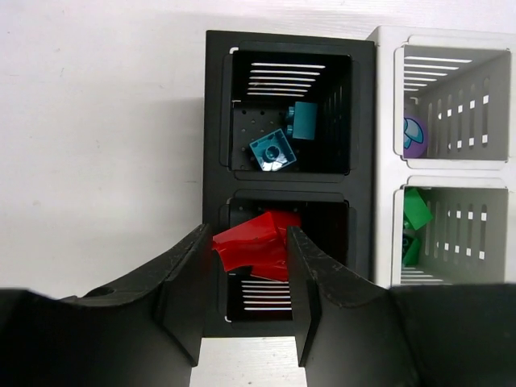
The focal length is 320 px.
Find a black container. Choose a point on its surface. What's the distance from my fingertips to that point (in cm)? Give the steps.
Where the fingertips would meet: at (247, 232), depth ~ 14.9 cm
Black container: at (326, 185), depth ~ 19.7 cm
Forward = object depth - fingertip depth = 19.7 - 14.9 = 4.8 cm
Right of the fingertips ~ 4.7 cm
Down from the fingertips ~ -2.4 cm
Straight-line distance = sqrt(forward**2 + right**2 + down**2) = sqrt(4.8**2 + 4.7**2 + (-2.4)**2) = 7.1 cm
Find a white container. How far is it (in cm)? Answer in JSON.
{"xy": [450, 80], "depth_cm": 26.0}
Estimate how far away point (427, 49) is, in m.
0.21
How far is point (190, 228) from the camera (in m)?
0.32
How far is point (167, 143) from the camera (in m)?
0.32
